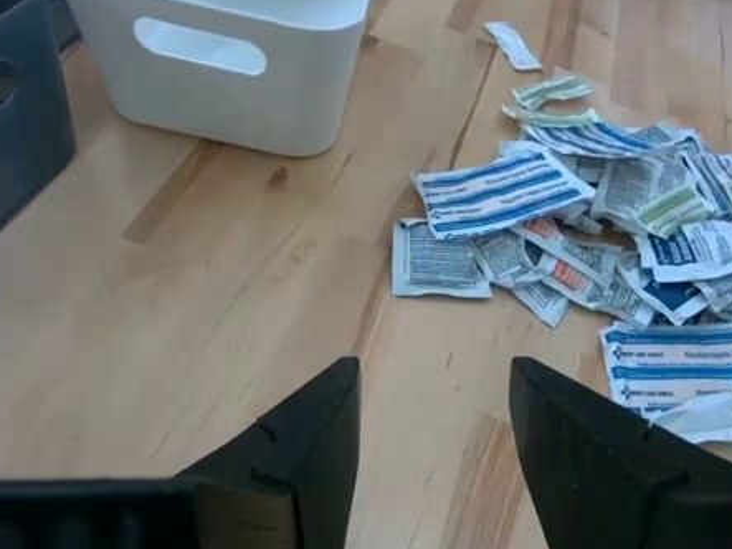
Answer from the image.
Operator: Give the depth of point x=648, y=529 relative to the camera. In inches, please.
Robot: 2.3
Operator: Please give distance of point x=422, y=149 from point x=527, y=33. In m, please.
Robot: 0.181
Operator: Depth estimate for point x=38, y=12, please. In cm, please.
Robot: 19.8
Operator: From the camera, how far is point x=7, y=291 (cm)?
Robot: 21.3
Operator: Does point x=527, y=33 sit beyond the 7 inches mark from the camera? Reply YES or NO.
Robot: YES
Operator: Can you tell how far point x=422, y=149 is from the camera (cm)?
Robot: 30.9
